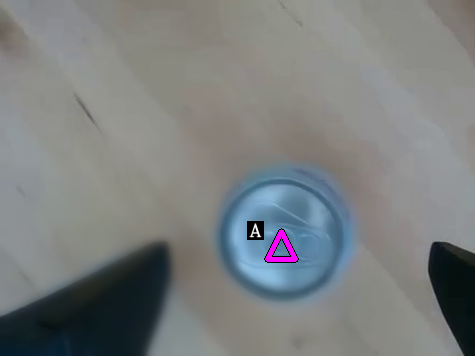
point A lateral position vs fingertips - left by 0.2 inches
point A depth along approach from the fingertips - 5.7 inches
